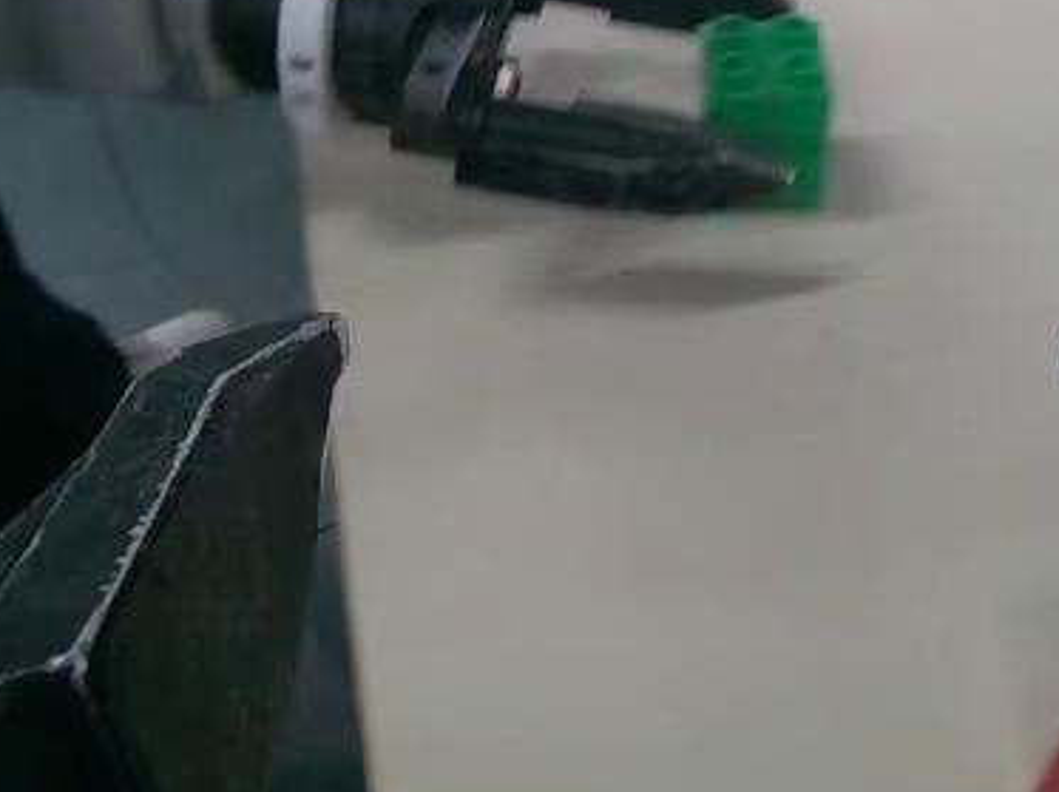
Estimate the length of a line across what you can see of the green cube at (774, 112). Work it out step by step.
Physical span ~ 2.9 cm
Edges: (705, 117), (829, 109)
Span in the image = sqrt((829 - 705)**2 + (117 - 109)**2) = 124 px
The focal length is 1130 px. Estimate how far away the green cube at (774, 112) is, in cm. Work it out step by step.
Distance = focal length * physical span / span in the image = 1130 * 2.9 / 124 = 26.4 cm
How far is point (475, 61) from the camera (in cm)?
26.2
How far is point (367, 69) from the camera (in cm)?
26.9
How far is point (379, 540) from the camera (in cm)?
22.9
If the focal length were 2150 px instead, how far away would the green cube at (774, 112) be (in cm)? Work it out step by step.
Distance = focal length * physical span / span in the image = 2150 * 2.9 / 124 = 50.3 cm
